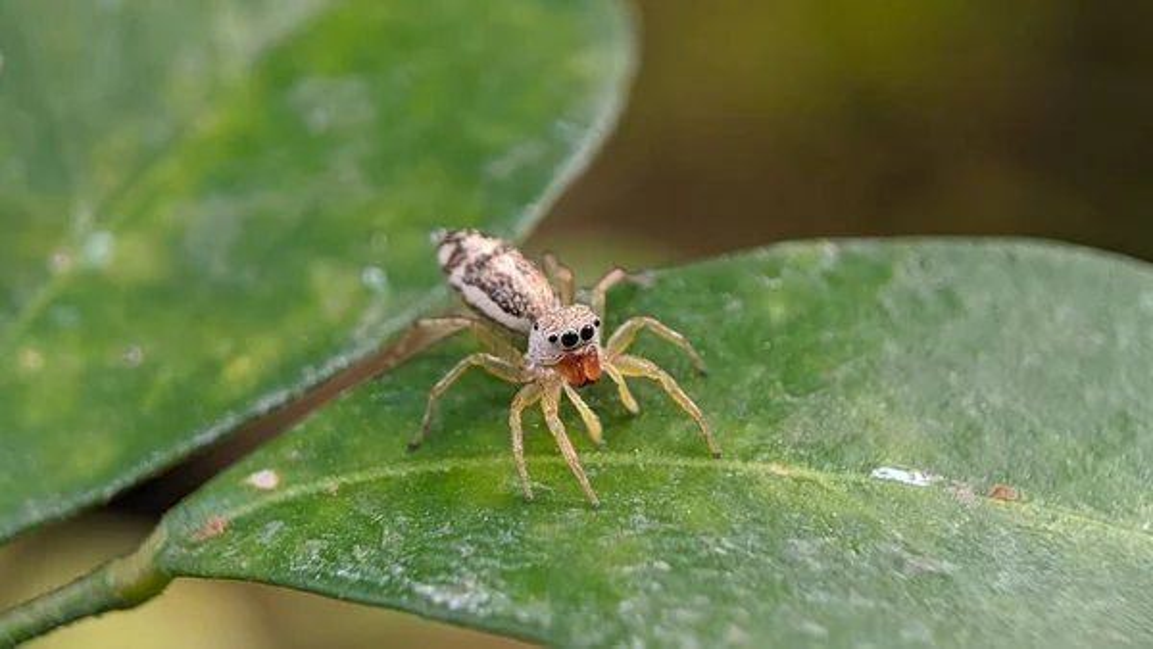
<question>Across, is the spider at x=546, y=335 bigger than 20 millimetres? Yes or no?</question>
<answer>no</answer>
<question>i need the depth for the spider at x=546, y=335
In millimetres, please. Answer in a sentence.</question>
<answer>Looking through the camera, the spider at x=546, y=335 is about 65 millimetres away.</answer>
